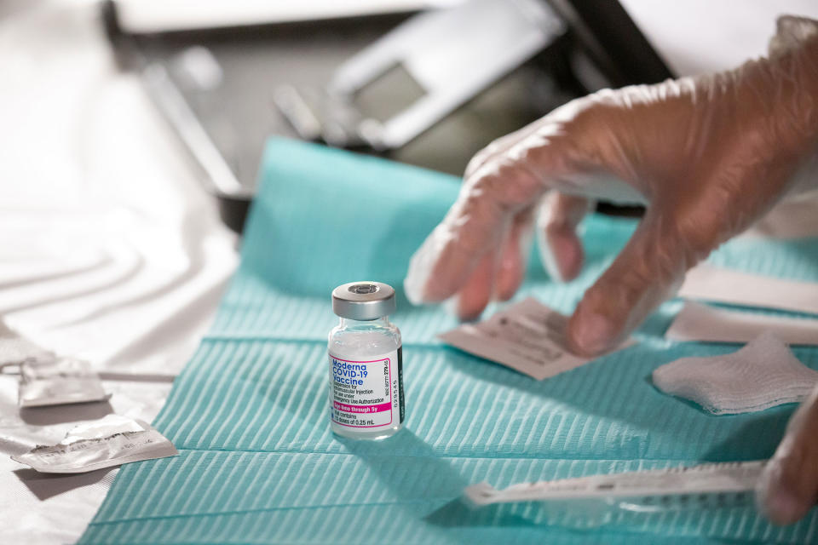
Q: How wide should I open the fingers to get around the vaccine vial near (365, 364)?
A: Approximately 23 millimeters.
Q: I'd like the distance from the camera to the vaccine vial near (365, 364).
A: Approximately 406 millimeters.
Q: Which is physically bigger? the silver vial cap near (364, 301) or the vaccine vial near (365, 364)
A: The vaccine vial.
